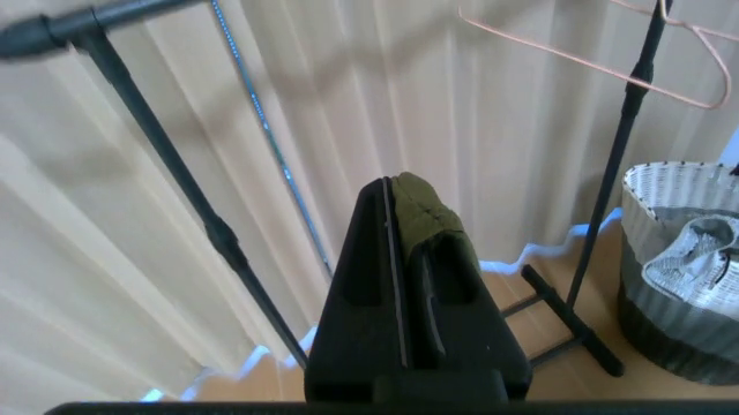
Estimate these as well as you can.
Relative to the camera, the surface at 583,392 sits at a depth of 39 inches.
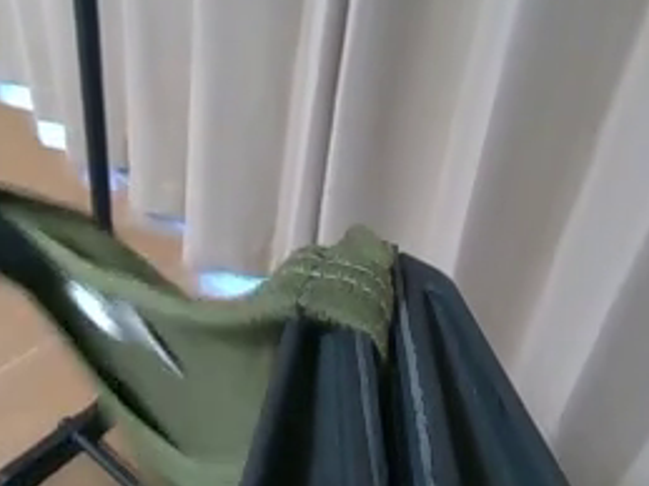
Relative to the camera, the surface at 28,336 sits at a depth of 46 inches.
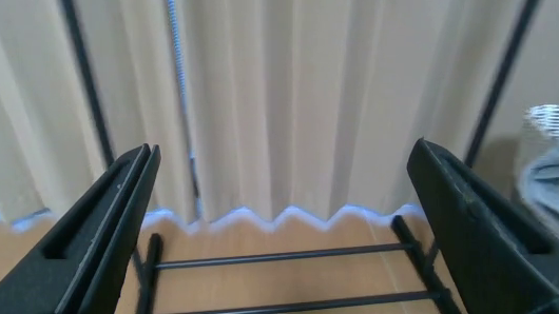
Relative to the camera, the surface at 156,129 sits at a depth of 36 inches.
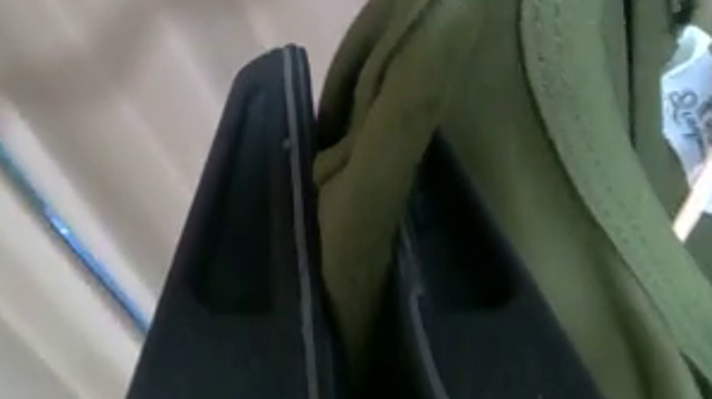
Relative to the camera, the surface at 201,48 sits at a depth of 27 inches.
